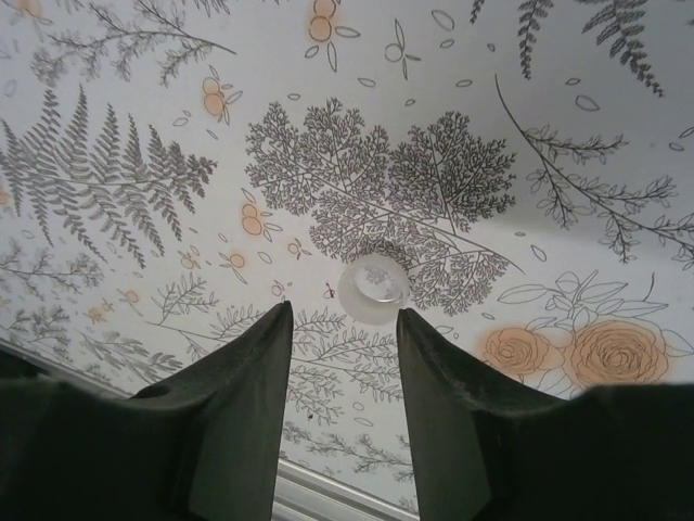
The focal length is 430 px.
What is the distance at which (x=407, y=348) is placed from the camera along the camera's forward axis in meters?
0.118

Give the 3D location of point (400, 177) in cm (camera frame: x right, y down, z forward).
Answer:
(2.2, -3.5, 18.3)

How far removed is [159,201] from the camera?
0.230m

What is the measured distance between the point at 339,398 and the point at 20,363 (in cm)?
27.7

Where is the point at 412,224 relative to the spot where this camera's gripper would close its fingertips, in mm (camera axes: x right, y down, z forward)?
(30, -35, 40)

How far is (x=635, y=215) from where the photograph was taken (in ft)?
0.524

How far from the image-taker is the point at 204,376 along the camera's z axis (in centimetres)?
8.3

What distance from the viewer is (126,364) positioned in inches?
11.76

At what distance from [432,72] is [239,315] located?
0.163 metres

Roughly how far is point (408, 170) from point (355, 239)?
0.136ft

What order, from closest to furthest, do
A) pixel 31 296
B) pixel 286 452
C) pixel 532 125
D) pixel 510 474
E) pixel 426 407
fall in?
pixel 510 474
pixel 426 407
pixel 532 125
pixel 286 452
pixel 31 296

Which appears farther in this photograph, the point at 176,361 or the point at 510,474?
the point at 176,361

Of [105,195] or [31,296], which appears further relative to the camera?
[31,296]

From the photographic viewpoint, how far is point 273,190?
8.06 inches

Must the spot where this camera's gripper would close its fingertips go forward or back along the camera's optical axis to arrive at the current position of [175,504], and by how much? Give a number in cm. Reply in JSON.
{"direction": "back", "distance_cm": 9.1}

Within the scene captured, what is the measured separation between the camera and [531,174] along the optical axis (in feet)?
0.544

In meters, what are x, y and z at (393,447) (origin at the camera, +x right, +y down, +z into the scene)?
(0.026, 0.110, 0.248)

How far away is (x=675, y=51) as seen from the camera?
0.451 feet

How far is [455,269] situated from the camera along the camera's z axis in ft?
0.629

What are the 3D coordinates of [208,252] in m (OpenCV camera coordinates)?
(-0.077, -0.004, 0.233)

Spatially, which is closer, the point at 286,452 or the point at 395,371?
the point at 395,371

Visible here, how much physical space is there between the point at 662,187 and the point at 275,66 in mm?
157

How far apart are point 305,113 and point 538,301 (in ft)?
0.427

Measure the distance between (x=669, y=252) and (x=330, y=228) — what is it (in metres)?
0.138

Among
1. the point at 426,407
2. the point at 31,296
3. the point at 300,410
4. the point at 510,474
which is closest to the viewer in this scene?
the point at 510,474

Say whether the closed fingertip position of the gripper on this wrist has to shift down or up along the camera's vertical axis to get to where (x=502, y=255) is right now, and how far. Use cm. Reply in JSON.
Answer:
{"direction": "up", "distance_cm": 2.1}

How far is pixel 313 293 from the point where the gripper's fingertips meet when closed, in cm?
7.4
